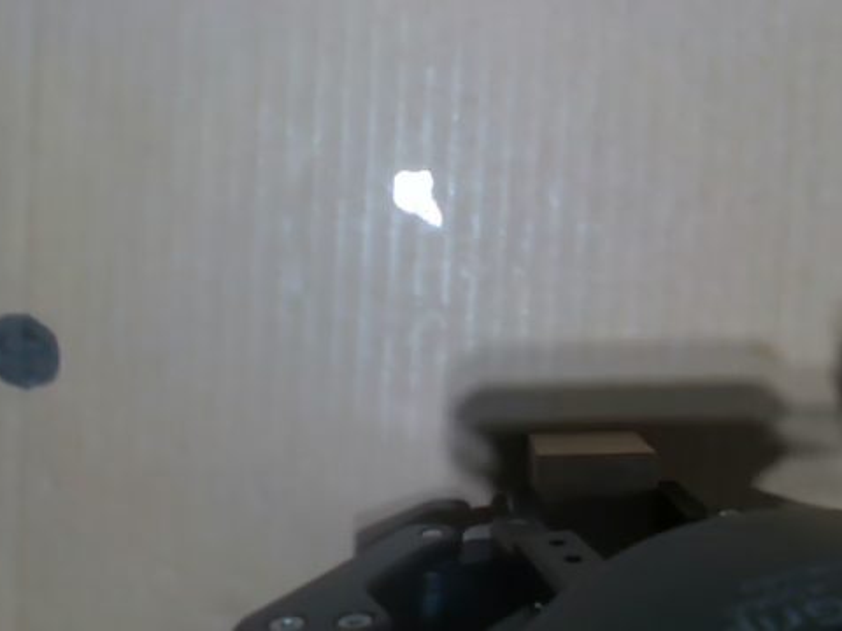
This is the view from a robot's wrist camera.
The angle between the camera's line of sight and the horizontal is 87°.
